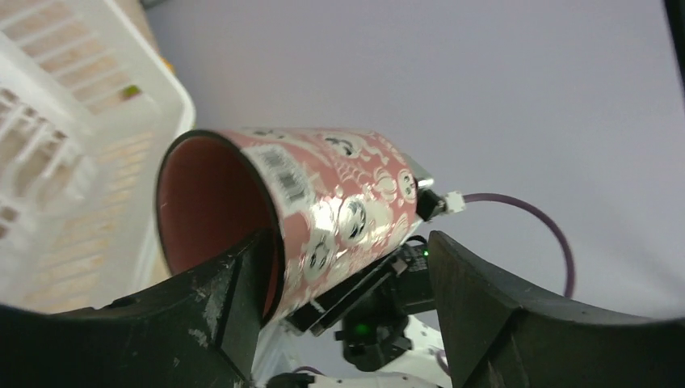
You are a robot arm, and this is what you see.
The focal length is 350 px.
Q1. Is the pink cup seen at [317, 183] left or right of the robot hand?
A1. left

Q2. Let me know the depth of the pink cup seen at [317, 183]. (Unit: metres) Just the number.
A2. 0.142

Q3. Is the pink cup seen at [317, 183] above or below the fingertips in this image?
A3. Above

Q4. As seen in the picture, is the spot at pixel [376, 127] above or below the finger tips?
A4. Above

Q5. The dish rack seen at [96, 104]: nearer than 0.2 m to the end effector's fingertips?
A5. Nope

